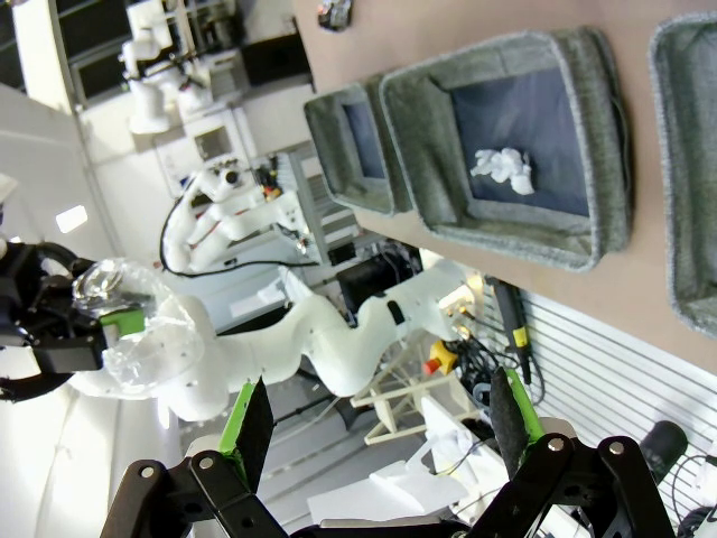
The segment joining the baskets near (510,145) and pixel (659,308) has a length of 25.1cm.
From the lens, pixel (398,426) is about 290.5cm away.
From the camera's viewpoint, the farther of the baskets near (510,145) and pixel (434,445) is pixel (434,445).
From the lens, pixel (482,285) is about 87.1cm away.
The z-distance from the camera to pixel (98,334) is 26.4cm.
